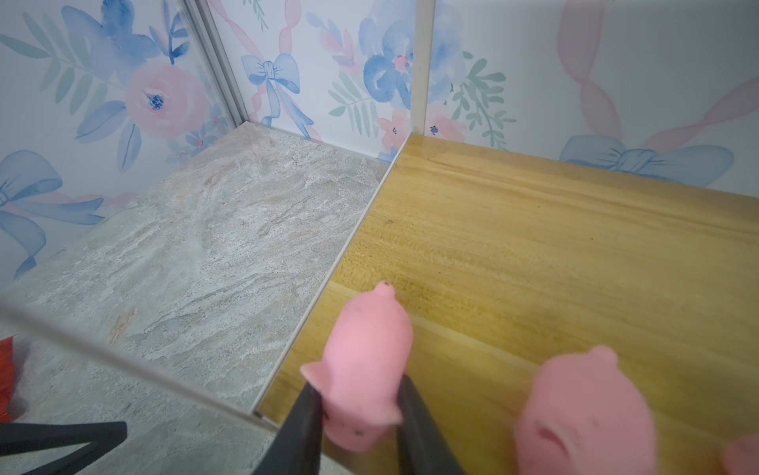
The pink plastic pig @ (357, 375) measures 1.2 inches across.
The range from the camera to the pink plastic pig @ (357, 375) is 3.1 inches.
